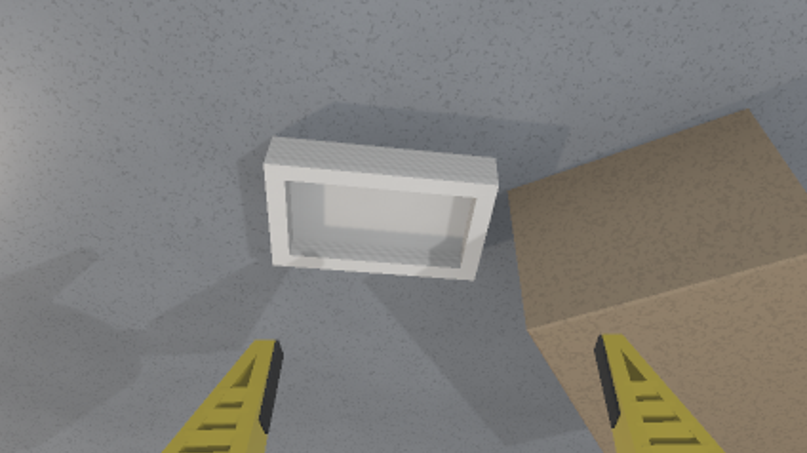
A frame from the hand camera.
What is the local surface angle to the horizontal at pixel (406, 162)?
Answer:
90 degrees
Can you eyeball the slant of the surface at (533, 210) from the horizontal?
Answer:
90 degrees
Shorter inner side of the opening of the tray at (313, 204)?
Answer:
3.8 cm
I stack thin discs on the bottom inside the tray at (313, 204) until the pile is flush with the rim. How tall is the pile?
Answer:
0.9 cm
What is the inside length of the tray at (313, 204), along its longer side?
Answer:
6.6 cm
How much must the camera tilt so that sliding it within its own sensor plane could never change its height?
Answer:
45 degrees
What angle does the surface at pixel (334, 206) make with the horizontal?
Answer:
0 degrees
